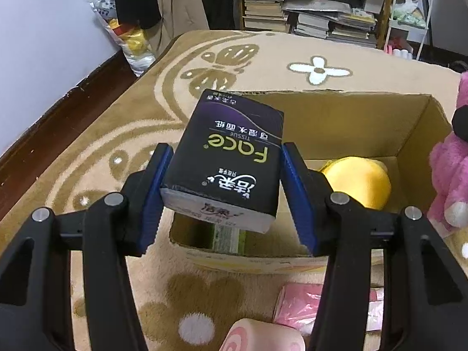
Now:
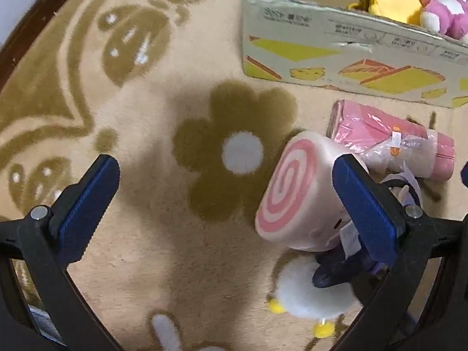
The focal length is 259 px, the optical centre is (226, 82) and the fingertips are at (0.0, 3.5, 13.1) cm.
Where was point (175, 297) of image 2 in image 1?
out of view
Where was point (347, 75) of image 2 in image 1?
[283, 270]
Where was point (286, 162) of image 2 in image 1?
[228, 342]
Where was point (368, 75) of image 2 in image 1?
[302, 269]
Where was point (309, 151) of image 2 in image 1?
[243, 337]
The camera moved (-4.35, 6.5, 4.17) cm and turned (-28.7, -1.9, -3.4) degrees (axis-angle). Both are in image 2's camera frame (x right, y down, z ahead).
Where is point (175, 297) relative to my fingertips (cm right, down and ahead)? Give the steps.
Same point in image 1: out of view, so can't triangulate
Depth ≈ 14.7 cm
Right of the camera ≈ -4.0 cm
Down from the camera ≈ 16.8 cm
Offset = (right, down, depth) − fingertips = (-4.0, 16.8, 14.7) − (0.0, 3.5, 13.1) = (-4.0, 13.3, 1.6) cm
Is that point where the fingertips would close? no
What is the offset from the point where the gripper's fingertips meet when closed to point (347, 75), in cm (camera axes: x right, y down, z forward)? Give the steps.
Same point in image 1: (283, 270)
Lens distortion: significant, but it mostly cancels in the depth
Without the rotation = (283, 270) rotated by (28.7, 1.9, 3.4) degrees = (275, 118)
Disparity in x = 275 − 347 = -72 px
Pixels from centre = 275 − 226 = 49 px
Depth = (focal length × move right − pixels from centre × move ahead) / disparity = (259 × (-4.35) − 49 × 4.17) / (-72) = (-1126.65 − 204.33) / (-72) = -1330.98 / (-72) = 18.5 cm
Right of the camera ≈ 9.4 cm
Down from the camera ≈ -0.6 cm
Offset = (right, down, depth) − fingertips = (9.4, -0.6, 18.5) − (0.0, 3.5, 13.1) = (9.4, -4.1, 5.4) cm
Is that point where the fingertips would close? no
